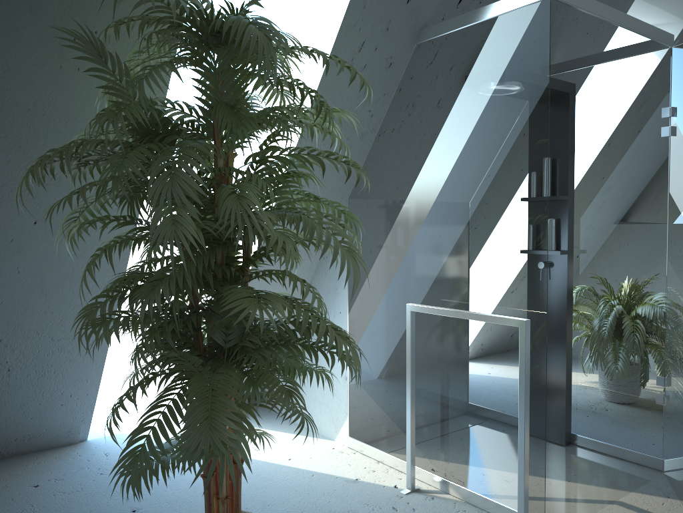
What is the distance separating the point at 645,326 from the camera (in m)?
2.95

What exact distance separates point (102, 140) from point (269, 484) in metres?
1.82

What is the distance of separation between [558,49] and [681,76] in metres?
0.82

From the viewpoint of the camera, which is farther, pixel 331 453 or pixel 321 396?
pixel 321 396

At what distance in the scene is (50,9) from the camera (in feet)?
6.25

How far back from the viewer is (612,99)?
305 centimetres

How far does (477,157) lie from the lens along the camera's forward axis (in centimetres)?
249

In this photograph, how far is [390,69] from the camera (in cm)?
278

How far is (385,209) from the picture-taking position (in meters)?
2.96

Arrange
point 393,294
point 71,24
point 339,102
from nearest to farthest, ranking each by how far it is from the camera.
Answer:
point 71,24 → point 339,102 → point 393,294

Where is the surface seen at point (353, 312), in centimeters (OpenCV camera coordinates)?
(7, 30, 318)

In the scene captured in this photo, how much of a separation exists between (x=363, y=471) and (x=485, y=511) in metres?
0.65

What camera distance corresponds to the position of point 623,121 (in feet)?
9.87

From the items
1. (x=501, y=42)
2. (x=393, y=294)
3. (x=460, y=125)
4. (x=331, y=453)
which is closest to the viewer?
(x=501, y=42)

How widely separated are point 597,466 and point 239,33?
273 cm

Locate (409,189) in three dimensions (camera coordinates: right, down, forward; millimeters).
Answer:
(323, -320, 2821)

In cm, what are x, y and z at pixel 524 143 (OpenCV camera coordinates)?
(71, -44, 231)

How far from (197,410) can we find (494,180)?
5.12 feet

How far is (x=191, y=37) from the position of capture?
157 centimetres

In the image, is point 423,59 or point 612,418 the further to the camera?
point 612,418

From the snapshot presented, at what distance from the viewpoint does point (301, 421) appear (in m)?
2.04

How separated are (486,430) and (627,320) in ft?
3.54

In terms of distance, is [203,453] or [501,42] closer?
[203,453]
